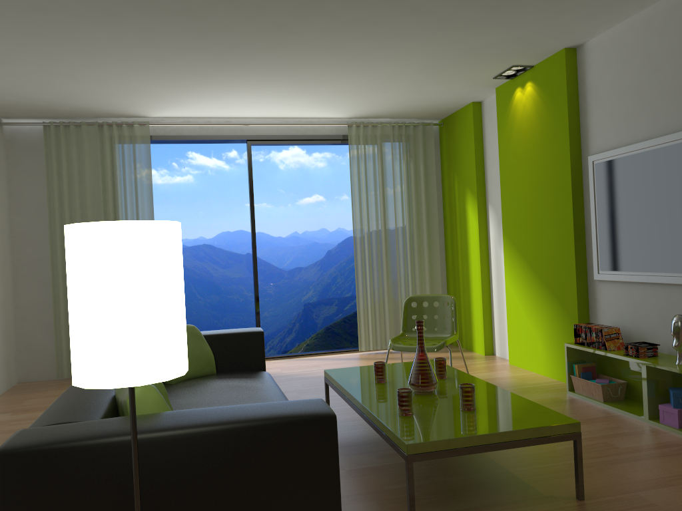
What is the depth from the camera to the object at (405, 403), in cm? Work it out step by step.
Edge pixels: (404, 387), (405, 416)
Physical size parallel to the image plane: about 13.9 cm
Apparent size = sqrt((405 - 404)^2 + (416 - 387)^2) = 29 px
Focal length: about 590 px
Distance from the camera = focal length * physical size / apparent size = 590 * 13.9 / 29 = 282.8 cm
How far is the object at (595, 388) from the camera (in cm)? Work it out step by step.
Edge pixels: (573, 387), (626, 388)
Physical size parallel to the image plane: about 37.7 cm
Apparent size = sqrt((626 - 573)^2 + (388 - 387)^2) = 53 px
Distance from the camera = focal length * physical size / apparent size = 590 * 37.7 / 53 = 419.7 cm
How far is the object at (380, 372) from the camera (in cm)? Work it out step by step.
Edge pixels: (379, 361), (380, 383)
Physical size parallel to the image plane: about 13.5 cm
Apparent size = sqrt((380 - 379)^2 + (383 - 361)^2) = 22 px
Distance from the camera = focal length * physical size / apparent size = 590 * 13.5 / 22 = 362.0 cm
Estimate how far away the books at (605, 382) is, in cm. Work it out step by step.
Edge pixels: (591, 382), (616, 382)
Physical size parallel to the image plane: about 17.4 cm
Apparent size = 616 - 591 = 25 px
Distance from the camera = focal length * physical size / apparent size = 590 * 17.4 / 25 = 410.6 cm
